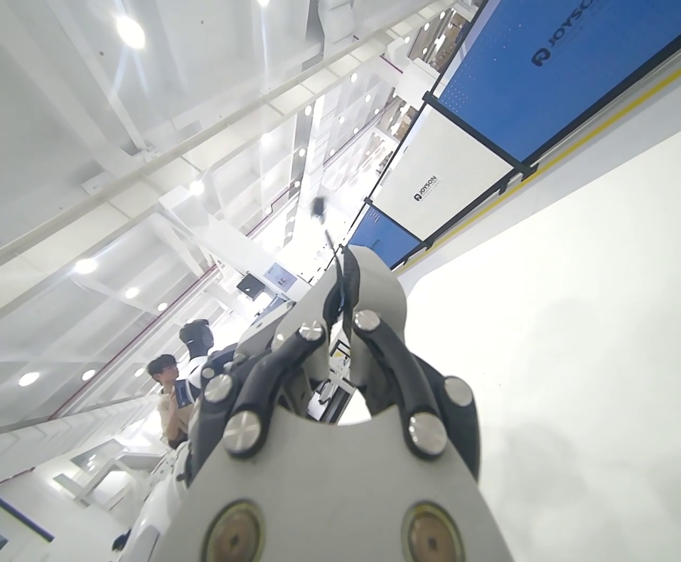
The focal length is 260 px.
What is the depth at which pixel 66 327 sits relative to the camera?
5.347m

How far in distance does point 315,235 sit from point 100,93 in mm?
5721

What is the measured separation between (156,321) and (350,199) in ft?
24.511

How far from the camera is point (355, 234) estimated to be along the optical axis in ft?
12.516

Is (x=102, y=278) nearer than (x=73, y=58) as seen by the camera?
No

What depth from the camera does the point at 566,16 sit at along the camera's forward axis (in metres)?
1.442

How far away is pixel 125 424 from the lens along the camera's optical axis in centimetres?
682.9

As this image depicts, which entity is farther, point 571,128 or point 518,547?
point 571,128

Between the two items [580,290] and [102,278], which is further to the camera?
[102,278]

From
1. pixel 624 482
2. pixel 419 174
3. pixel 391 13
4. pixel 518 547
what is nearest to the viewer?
pixel 624 482

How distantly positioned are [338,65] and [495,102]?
828.0 cm

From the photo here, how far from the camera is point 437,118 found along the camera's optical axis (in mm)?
2144

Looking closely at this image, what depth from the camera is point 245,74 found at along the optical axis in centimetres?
638.0

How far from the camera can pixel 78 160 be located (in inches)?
178.42

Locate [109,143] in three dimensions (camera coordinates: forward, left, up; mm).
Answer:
(4937, 4930, 2649)

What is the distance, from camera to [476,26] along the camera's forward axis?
1.659 meters

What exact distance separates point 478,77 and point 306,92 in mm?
7080

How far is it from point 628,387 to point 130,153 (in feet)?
25.556

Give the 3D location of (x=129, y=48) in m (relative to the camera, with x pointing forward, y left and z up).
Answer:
(4.387, 4.044, 4.142)

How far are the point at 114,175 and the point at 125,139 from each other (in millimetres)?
847

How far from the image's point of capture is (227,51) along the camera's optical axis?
18.855ft

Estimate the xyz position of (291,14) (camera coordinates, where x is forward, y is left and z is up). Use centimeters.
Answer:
(639.9, 144.5, 687.6)

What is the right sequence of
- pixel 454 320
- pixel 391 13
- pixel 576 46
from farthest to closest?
pixel 391 13 > pixel 576 46 > pixel 454 320
